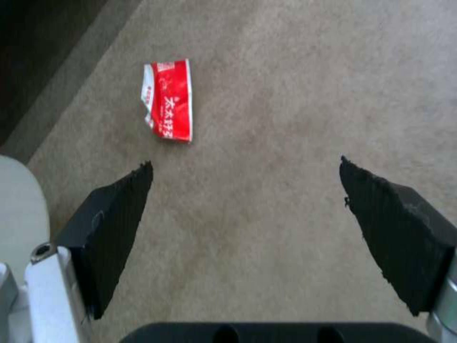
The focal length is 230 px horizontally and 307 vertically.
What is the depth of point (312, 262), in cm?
35.6
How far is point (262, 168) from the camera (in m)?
0.418
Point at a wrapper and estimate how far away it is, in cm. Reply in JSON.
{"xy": [167, 100], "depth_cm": 48.9}
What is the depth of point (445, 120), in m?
0.360
